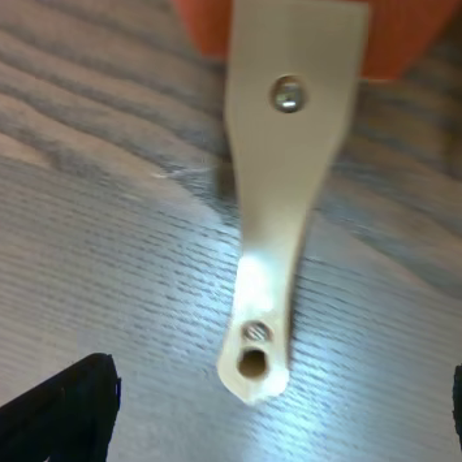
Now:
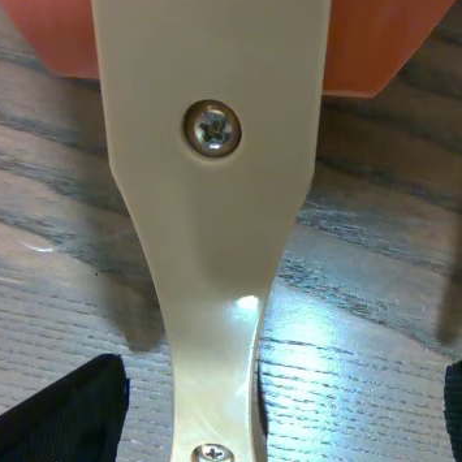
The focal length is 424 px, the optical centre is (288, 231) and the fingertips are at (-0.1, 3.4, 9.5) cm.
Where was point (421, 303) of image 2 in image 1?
[413, 239]
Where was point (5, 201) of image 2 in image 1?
[142, 140]
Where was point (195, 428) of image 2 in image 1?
[246, 314]
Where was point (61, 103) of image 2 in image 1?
[192, 79]
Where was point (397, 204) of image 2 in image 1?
[401, 164]
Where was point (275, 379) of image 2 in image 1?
[303, 291]
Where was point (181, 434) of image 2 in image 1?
[237, 315]
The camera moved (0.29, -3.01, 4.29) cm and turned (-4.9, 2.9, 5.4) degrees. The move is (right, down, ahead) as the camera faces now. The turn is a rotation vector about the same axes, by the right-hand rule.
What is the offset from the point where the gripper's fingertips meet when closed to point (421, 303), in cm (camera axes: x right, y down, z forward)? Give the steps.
Match in image 1: (413, 239)
Lens distortion: small
Without the rotation = (413, 239) rotated by (4.9, -2.9, -5.4) degrees = (389, 192)
Disparity in y = 192 − 303 = -111 px
Pixels from centre = 192 − 231 = -39 px
Depth = (focal length × move down − pixels from centre × move ahead) / disparity = (424 × (-3.01) − (-39) × 4.29) / (-111) = (-1276.24 − (-167.31)) / (-111) = -1108.93 / (-111) = 10.0 cm
Right of the camera = (x − centre x) × depth / focal length = (421 − 288) × 10.0 / 424 = 3.1 cm
Down from the camera = (y − centre y) × depth / focal length = (303 − 231) × 10.0 / 424 = 1.7 cm
Offset = (right, down, depth) − fingertips = (3.1, 1.7, 10.0) − (-0.1, 3.4, 9.5) = (3.2, -1.7, 0.5) cm
Between the fingers? maybe
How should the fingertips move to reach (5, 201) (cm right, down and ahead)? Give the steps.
Match in image 1: (142, 140)
Lens distortion: small
Without the rotation = (142, 140) rotated by (4.9, -2.9, -5.4) degrees = (104, 115)
Disparity in x = 104 − 5 = 99 px
Pixels from centre = 104 − 288 = -184 px
Depth = (focal length × move right − pixels from centre × move ahead) / disparity = (424 × 0.29 − (-184) × 4.29) / 99 = (122.96 − (-789.36)) / 99 = 912.32 / 99 = 9.2 cm
Right of the camera = (x − centre x) × depth / focal length = (5 − 288) × 9.2 / 424 = -6.1 cm
Down from the camera = (y − centre y) × depth / focal length = (201 − 231) × 9.2 / 424 = -0.7 cm
Offset = (right, down, depth) − fingertips = (-6.1, -0.7, 9.2) − (-0.1, 3.4, 9.5) = (-6.0, -4.1, -0.3) cm
Between the fingers? no
